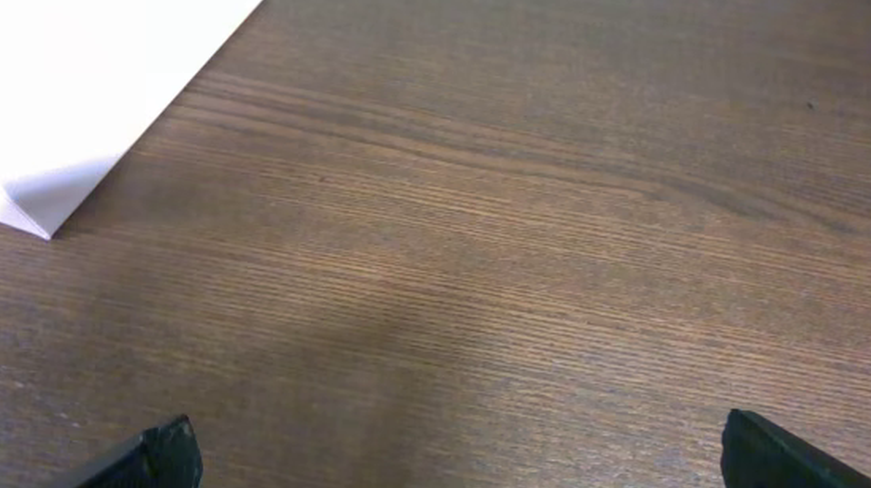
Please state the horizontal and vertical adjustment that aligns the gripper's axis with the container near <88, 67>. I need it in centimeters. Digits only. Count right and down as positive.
(-13.9, -5.5)

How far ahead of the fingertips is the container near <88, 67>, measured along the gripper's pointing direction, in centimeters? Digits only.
13.6

